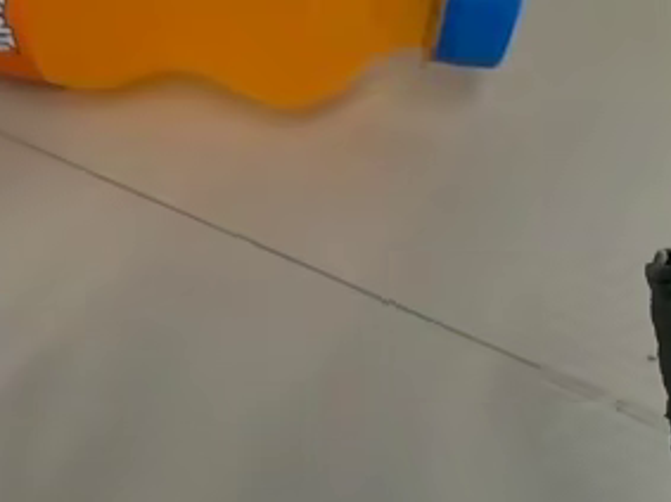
What's the distance from my viewpoint to point <475, 100>? -> 8.4 inches
What's the distance from my viewpoint to point <278, 498>? -> 5.4 inches
What's the distance from my viewpoint to point <416, 98>? -> 8.3 inches
What's the distance from my viewpoint to point <297, 242>? -> 7.0 inches
What's the distance from my viewpoint to point <195, 396>? -> 5.9 inches
What's the distance from my viewpoint to point <427, 98>? -> 8.3 inches
What's the camera depth reading for point <432, 254>? -> 7.0 inches
